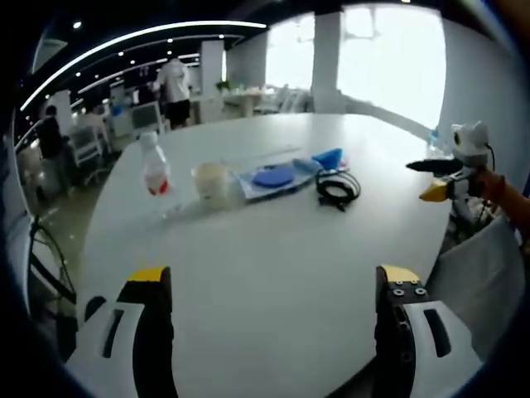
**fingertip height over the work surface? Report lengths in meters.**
0.119 m.

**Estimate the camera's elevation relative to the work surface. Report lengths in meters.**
0.234 m.

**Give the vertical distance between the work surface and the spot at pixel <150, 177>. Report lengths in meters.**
0.100 m.

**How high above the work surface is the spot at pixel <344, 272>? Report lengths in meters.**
0.000 m.

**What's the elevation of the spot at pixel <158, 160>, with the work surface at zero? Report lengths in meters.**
0.121 m.

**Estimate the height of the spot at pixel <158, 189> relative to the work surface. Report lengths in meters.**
0.073 m.

